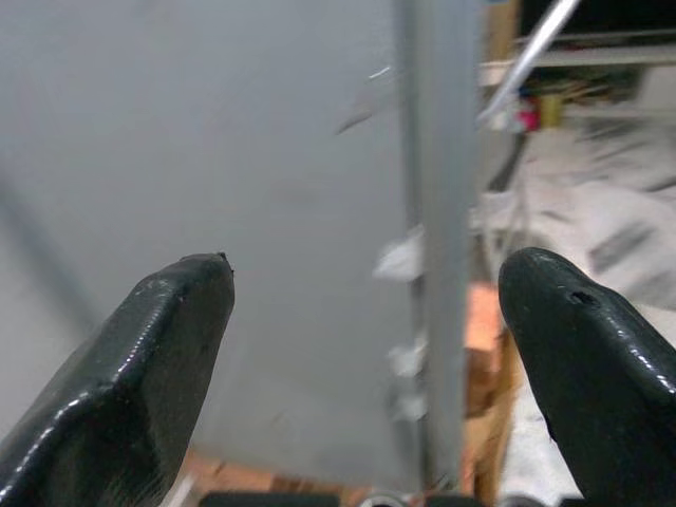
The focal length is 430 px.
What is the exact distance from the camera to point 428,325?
405 mm

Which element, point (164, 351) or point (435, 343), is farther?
point (435, 343)

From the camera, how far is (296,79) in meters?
0.289

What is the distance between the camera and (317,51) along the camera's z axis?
275 mm

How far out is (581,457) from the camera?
0.239ft

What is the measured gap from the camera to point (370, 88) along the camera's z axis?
0.933 feet

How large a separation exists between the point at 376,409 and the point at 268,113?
14.48 inches

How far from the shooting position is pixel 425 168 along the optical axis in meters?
0.314

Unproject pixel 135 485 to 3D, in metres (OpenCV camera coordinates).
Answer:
(-0.030, 0.034, 0.063)

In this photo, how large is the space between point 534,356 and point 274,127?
26.8cm

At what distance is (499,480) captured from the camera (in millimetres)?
853

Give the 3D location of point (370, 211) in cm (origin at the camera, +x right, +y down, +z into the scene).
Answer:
(2.4, -3.3, 34.4)

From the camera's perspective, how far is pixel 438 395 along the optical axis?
0.466 metres

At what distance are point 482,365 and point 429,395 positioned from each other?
1.512 feet

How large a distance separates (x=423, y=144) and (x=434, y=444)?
0.397 meters

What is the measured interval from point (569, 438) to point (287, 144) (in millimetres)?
281

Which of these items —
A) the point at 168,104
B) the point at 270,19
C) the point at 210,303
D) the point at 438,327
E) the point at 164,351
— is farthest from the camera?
the point at 438,327

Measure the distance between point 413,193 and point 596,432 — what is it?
271mm

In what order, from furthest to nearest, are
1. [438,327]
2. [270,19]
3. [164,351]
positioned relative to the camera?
1. [438,327]
2. [270,19]
3. [164,351]

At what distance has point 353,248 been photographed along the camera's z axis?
1.212ft

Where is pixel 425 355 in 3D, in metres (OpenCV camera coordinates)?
(0.085, 0.102, 0.431)

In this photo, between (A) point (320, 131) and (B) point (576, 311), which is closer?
(B) point (576, 311)
